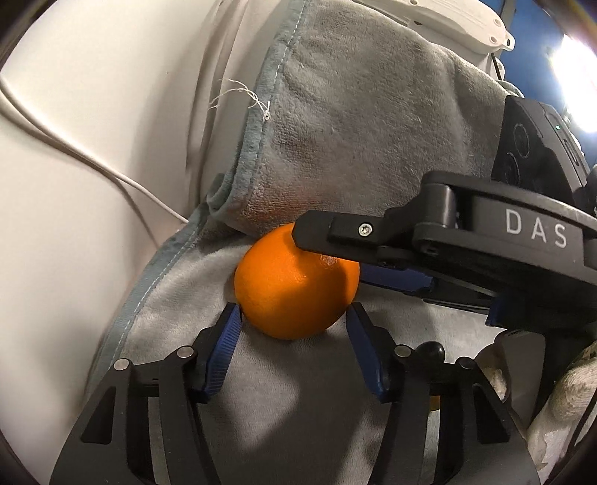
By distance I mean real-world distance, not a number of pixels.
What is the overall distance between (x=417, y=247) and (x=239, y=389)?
0.336ft

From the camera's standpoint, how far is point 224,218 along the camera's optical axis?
118mm

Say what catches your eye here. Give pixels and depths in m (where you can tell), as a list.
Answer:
- grey plush blanket (355,131): 0.115 m
- white cable (95,159)

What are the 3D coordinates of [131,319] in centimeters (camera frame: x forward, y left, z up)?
(9.5, 8.6, -3.8)

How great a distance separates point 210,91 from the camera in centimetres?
12.1

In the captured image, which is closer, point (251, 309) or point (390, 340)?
point (390, 340)

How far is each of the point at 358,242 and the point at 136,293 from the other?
0.118 meters

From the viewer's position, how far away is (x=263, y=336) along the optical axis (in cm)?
12.2

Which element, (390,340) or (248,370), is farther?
(248,370)

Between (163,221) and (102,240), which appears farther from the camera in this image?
(163,221)

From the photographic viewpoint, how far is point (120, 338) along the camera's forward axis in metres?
0.086

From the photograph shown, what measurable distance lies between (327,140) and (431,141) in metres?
0.077

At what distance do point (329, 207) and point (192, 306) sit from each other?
0.334 feet

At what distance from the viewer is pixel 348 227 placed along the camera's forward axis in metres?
0.077

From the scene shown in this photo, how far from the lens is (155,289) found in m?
0.111

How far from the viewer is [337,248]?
8.3cm

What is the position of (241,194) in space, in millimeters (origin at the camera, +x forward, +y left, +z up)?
(102, 24, 25)

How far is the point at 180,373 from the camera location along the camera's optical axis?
6.1 cm
